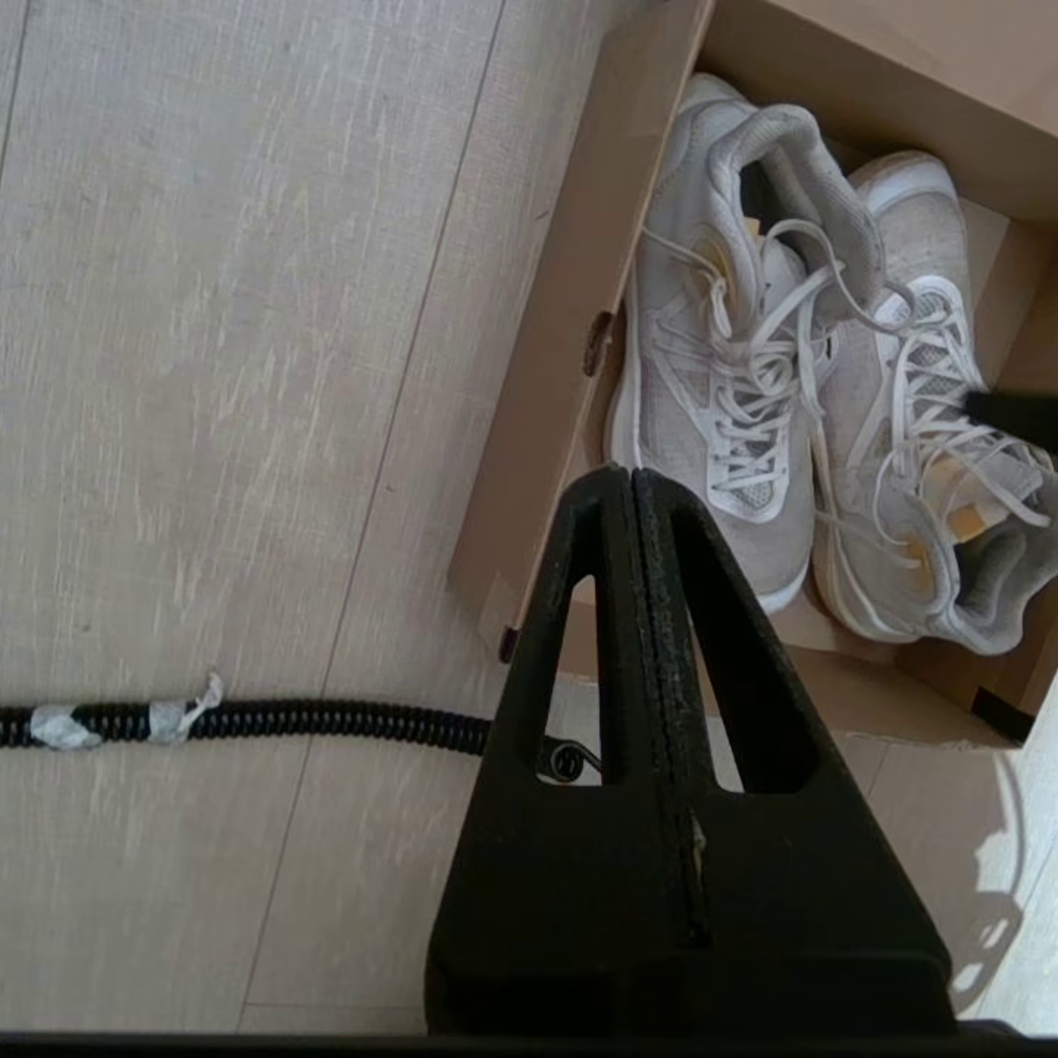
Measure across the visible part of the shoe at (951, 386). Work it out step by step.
Real size ≈ 25.0 cm
Edge pixels: (951, 182), (951, 639)
Size in pixels = 639 - 182 = 457 px
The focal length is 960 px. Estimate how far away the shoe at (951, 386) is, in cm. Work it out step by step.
Distance = focal length * real size / size in pixels = 960 * 25.0 / 457 = 52.5 cm
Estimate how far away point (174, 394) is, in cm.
48.8
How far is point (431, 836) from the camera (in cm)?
60.2
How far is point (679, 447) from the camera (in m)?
0.523
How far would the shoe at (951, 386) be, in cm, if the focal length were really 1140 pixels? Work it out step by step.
Distance = focal length * real size / size in pixels = 1140 * 25.0 / 457 = 62.4 cm
